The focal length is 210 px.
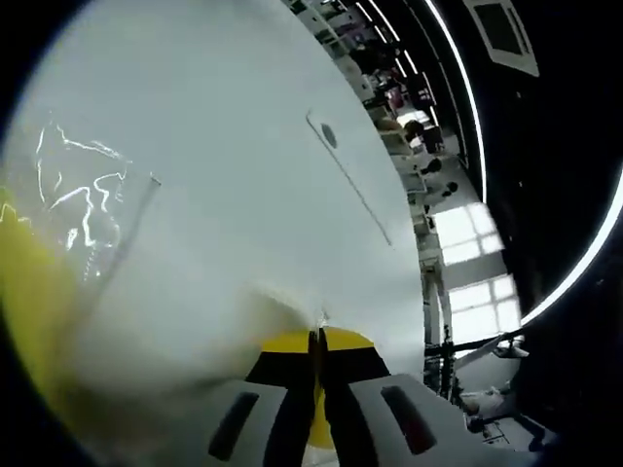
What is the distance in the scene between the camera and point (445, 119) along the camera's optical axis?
4.668 metres

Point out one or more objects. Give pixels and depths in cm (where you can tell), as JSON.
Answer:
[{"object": "white counter", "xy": [243, 146], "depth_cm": 13.2}, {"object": "wrapped yellow silicone block", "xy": [318, 428]}, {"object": "larger yellow block", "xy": [24, 311]}, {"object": "small round port", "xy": [330, 135], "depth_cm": 28.0}]

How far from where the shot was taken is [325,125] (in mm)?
277

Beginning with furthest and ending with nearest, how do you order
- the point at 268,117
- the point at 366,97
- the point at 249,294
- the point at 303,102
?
the point at 366,97
the point at 303,102
the point at 268,117
the point at 249,294

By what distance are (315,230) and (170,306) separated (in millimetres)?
135

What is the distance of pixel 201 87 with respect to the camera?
0.104 meters

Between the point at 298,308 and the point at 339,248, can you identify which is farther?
the point at 339,248

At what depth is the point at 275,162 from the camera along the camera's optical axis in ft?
0.522

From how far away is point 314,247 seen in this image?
0.578 feet

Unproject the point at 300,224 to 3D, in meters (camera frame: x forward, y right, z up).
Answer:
(0.167, -0.012, 0.007)

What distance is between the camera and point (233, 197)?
116 millimetres

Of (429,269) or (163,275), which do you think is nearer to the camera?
(163,275)

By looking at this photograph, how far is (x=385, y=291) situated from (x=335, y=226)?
0.554 ft

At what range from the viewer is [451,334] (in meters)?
3.416

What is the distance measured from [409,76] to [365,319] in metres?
3.365

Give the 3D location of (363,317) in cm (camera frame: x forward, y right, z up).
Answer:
(22.2, 5.6, -9.8)

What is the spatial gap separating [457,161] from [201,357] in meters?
7.555

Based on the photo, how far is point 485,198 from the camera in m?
4.019
